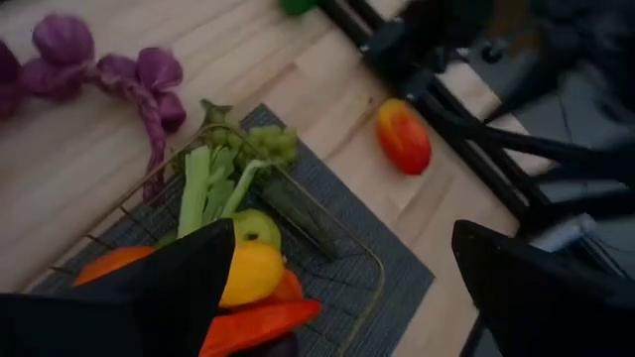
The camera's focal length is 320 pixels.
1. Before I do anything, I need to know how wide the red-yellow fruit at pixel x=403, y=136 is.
6.9cm
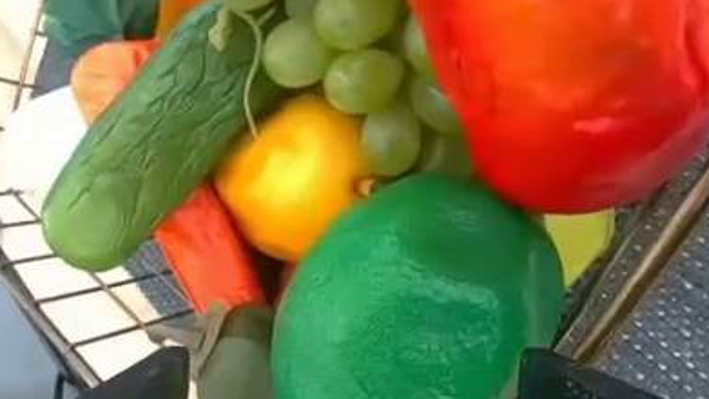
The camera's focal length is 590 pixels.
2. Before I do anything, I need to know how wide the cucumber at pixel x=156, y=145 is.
3.3cm
